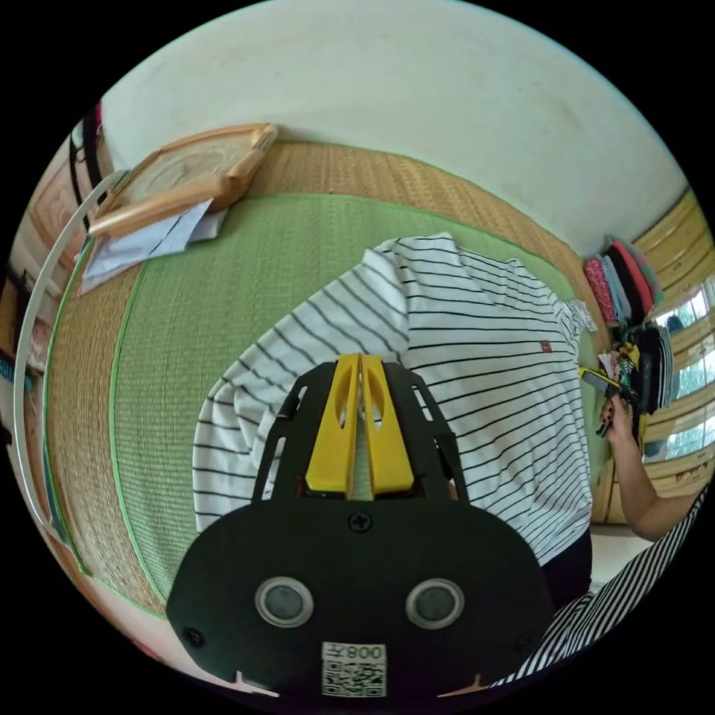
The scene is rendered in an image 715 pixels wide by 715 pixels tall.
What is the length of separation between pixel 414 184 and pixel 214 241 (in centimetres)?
51.8

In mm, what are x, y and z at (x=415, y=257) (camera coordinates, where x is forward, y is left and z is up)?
(351, -104, 198)

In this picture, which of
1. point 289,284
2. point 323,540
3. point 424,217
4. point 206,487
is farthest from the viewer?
point 424,217

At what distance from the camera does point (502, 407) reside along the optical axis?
311mm

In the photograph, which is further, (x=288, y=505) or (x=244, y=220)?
(x=244, y=220)

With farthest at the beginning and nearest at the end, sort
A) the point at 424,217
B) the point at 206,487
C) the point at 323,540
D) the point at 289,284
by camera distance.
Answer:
1. the point at 424,217
2. the point at 289,284
3. the point at 206,487
4. the point at 323,540

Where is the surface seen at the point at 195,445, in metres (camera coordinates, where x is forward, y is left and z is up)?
(0.199, 0.202, -0.099)

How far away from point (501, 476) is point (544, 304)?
477 millimetres

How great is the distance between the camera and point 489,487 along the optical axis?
10.78 inches

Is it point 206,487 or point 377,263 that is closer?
point 206,487

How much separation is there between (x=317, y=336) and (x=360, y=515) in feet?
0.780

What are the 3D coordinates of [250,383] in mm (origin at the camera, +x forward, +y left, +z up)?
(233, 132, -24)

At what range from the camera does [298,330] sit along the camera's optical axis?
26.5 cm

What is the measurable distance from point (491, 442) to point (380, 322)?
0.267 metres

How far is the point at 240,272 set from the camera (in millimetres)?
274

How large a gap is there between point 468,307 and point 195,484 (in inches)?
19.83

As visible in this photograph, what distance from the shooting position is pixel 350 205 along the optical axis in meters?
0.357

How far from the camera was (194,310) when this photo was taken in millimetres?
243

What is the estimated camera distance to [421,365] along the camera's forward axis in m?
0.293

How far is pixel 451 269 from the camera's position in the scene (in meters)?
0.362

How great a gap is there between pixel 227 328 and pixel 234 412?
0.116 metres

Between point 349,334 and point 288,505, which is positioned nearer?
point 288,505

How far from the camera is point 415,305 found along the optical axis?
1.041 ft
